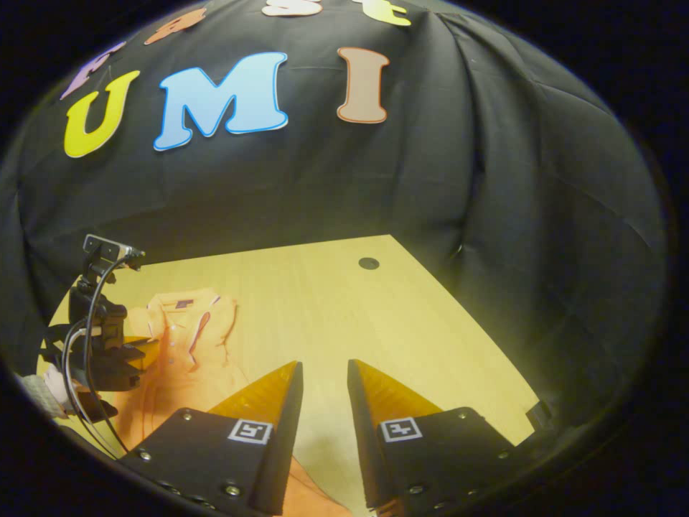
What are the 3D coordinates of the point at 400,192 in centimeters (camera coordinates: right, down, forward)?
(17.9, -23.2, 68.0)

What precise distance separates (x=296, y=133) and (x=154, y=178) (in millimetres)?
422

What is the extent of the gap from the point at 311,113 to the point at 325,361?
0.644 meters

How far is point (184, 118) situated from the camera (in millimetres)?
385

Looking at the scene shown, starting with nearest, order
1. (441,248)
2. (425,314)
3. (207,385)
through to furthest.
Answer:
(207,385) < (425,314) < (441,248)

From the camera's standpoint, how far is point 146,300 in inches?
15.99

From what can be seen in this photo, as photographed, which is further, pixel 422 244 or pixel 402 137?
pixel 422 244

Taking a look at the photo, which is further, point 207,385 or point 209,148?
point 209,148

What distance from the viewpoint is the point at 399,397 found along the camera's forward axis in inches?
3.70

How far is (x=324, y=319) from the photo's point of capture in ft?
1.391

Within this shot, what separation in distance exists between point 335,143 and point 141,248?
0.693m

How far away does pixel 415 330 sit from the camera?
397 mm

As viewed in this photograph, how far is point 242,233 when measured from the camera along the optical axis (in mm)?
616

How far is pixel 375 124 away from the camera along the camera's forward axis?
553 millimetres

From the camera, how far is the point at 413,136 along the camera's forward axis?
581 millimetres

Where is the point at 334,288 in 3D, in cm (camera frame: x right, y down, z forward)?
(-2.3, 7.6, 51.1)

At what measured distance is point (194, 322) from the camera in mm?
366

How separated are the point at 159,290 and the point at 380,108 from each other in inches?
32.68

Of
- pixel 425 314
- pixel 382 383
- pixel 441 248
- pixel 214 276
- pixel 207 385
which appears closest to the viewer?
pixel 382 383

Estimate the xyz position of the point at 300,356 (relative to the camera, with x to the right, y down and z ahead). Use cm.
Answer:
(-6.9, 18.1, 33.9)

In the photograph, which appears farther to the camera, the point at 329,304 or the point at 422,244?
the point at 422,244

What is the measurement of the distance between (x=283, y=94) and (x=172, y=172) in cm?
38.0

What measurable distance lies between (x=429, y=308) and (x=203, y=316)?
457 mm
